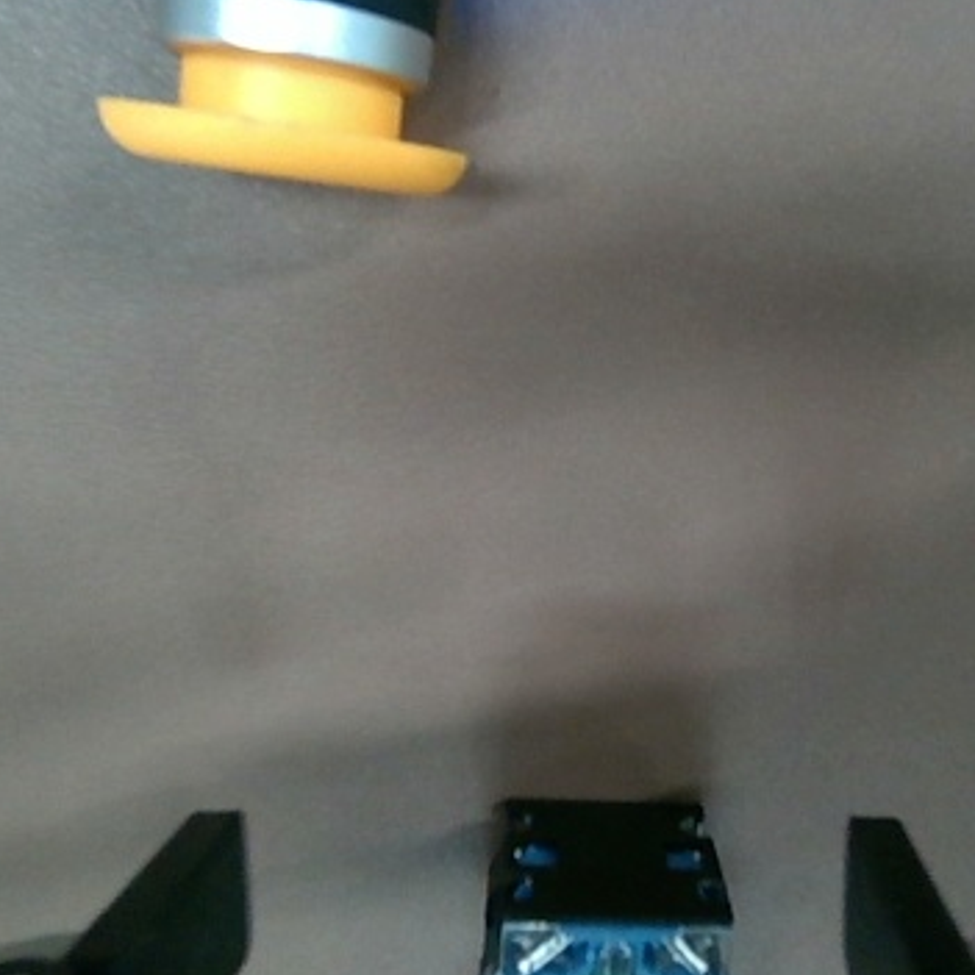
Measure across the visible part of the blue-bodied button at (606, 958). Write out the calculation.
Physical span: about 3.4 cm
Edges: (481, 958), (723, 958)
Span in the image = 723 - 481 = 242 px
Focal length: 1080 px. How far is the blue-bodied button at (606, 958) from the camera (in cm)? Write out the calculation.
Distance = focal length * physical span / span in the image = 1080 * 3.4 / 242 = 15.2 cm
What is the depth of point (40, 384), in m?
0.145
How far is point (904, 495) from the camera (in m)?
0.160
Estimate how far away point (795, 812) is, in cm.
17.5
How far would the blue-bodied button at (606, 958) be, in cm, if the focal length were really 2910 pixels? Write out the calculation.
Distance = focal length * physical span / span in the image = 2910 * 3.4 / 242 = 40.9 cm
